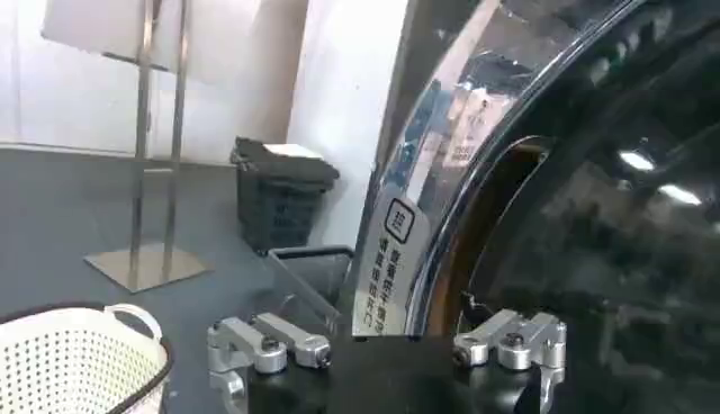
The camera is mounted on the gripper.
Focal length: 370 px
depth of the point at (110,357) 63.9 cm
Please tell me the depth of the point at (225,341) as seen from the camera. 13.9 cm
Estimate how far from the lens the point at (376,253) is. 21.4 cm
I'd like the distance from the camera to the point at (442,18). 22.9 cm
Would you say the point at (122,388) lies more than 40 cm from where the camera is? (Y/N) Y
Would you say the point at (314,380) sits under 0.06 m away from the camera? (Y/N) N
